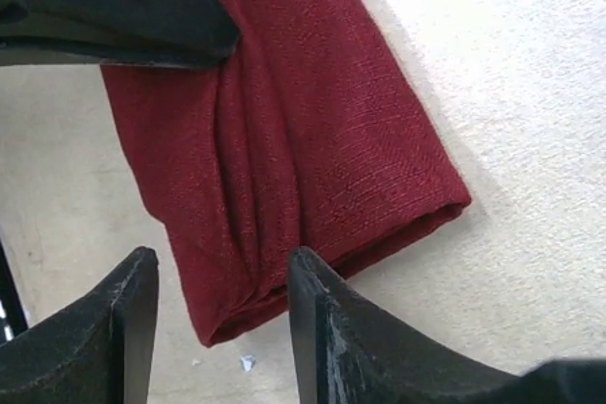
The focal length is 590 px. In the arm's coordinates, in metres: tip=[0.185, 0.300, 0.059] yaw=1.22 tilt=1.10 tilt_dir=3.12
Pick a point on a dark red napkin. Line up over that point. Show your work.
Dark red napkin: pixel (286, 156)
Spot straight below the gripper: (271, 259)
Gap right in the picture ≈ 0.004 m
Gap up in the picture ≈ 0.031 m
Picture right, in the arm's axes = (cos(yaw), sin(yaw)) = (cos(1.22), sin(1.22)) = (0.344, 0.939)
Picture up, in the arm's axes = (-sin(yaw), cos(yaw)) = (-0.939, 0.344)
Move = gap right × picture right + gap up × picture up = 0.004 × (0.344, 0.939) + 0.031 × (-0.939, 0.344) = (-0.028, 0.014) m
Goal = tip + move = (0.185, 0.300) + (-0.028, 0.014) = (0.157, 0.314) m
Length of the move = √((-0.028)² + 0.014²) = 0.031 m
Lined up before the move (within 0.02 m)? 0.031 ≥ 0.02, so no
